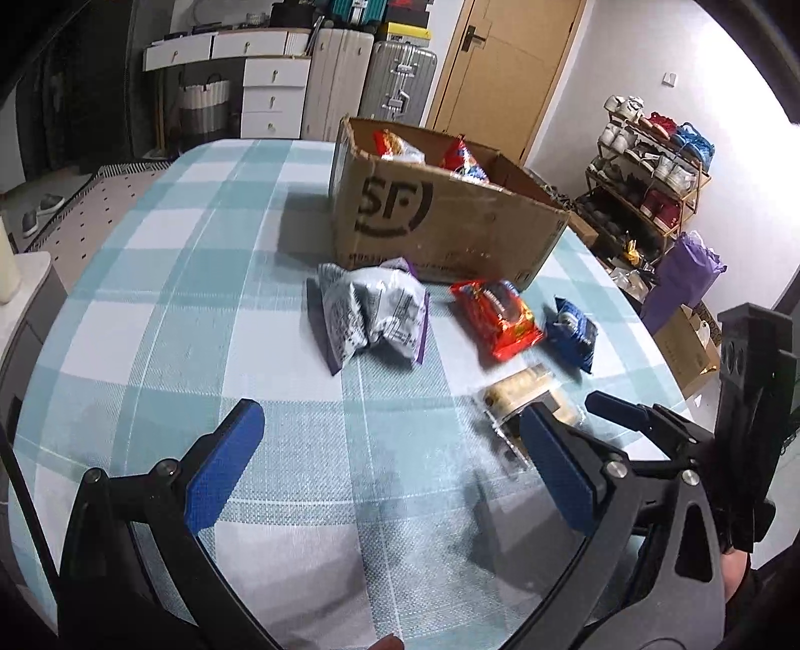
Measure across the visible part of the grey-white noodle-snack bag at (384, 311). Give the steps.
Physical size ~ 6.9 cm
Edges: (324, 317), (427, 308)
Apparent size = sqrt((427 - 324)**2 + (317 - 308)**2) = 103 px
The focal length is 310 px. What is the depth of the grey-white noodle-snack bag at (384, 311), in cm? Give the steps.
Depth = focal length * physical size / apparent size = 310 * 6.9 / 103 = 20.8 cm
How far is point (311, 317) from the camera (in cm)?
22.4
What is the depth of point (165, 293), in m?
0.20
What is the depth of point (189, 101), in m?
1.09
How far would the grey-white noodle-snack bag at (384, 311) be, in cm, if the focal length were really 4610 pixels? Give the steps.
Depth = focal length * physical size / apparent size = 4610 * 6.9 / 103 = 308.8 cm
